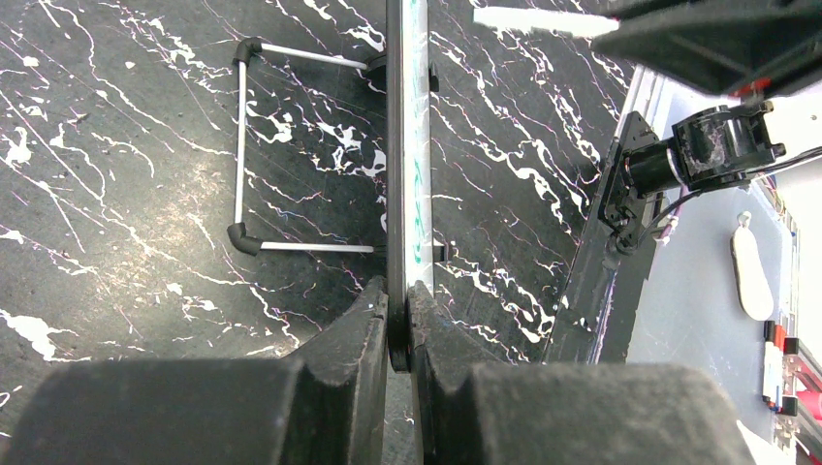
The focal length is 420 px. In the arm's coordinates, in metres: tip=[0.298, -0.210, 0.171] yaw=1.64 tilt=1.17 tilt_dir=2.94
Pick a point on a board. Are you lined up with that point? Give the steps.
Board: at (405, 146)
Going straight down, the gripper lands at: (274, 305)
Offset right in the picture ≈ -0.010 m (measured in the arm's xy plane; from this camera angle, the point appears right of the landing spot)
Offset up in the picture ≈ 0.043 m
Picture right, in the arm's axes = (cos(yaw), sin(yaw)) = (cos(1.64), sin(1.64)) = (-0.069, 0.998)
Picture up, in the arm's axes = (-sin(yaw), cos(yaw)) = (-0.998, -0.069)
Move = offset right × picture right + offset up × picture up = -0.010 × (-0.069, 0.998) + 0.043 × (-0.998, -0.069) = (-0.042, -0.013) m
Goal = tip + move = (0.298, -0.210) + (-0.042, -0.013) = (0.256, -0.223) m
Distance to move = √((-0.042)² + (-0.013)²) = 0.044 m
Lined up (within 0.02 m)? 0.044 ≥ 0.02, so no
